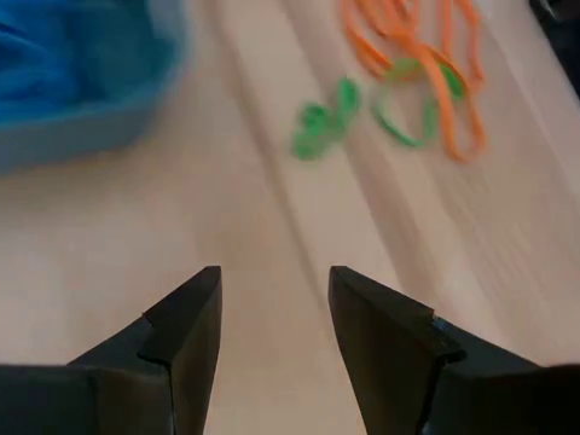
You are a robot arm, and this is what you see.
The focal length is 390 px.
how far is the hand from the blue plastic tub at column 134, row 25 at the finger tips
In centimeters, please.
16 centimeters

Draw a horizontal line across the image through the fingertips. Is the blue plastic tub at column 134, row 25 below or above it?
above

